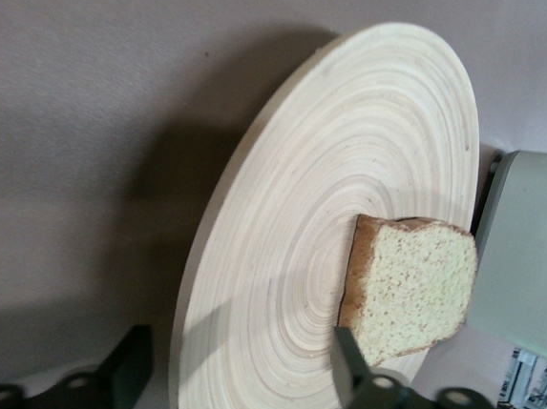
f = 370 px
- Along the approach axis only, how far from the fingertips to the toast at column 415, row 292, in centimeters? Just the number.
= 11.7
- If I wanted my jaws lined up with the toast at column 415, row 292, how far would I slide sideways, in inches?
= right by 4.9
